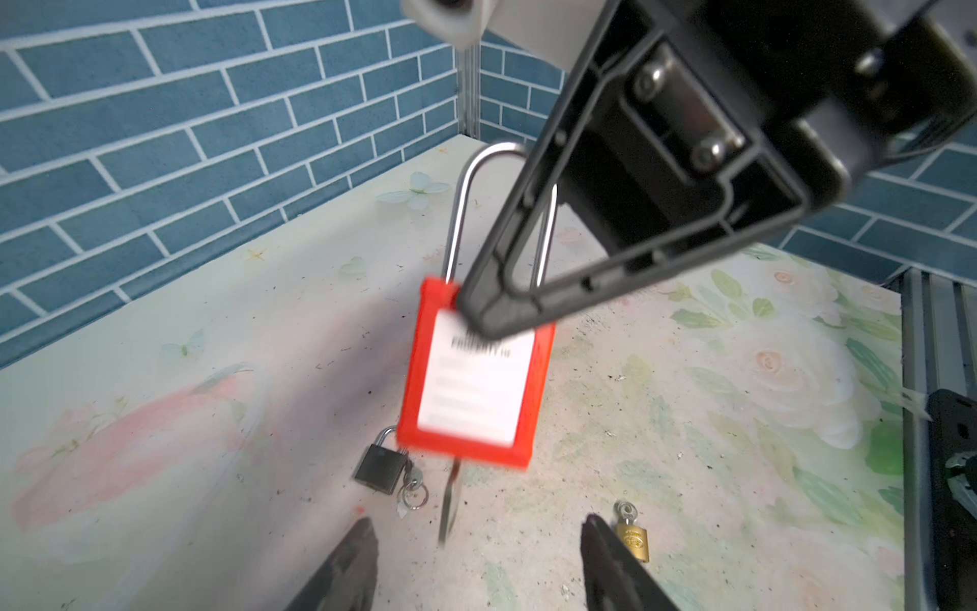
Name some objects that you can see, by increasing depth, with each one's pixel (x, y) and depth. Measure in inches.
1. small brass padlock: [635, 537], 9.7 in
2. black padlock: [380, 469], 10.7 in

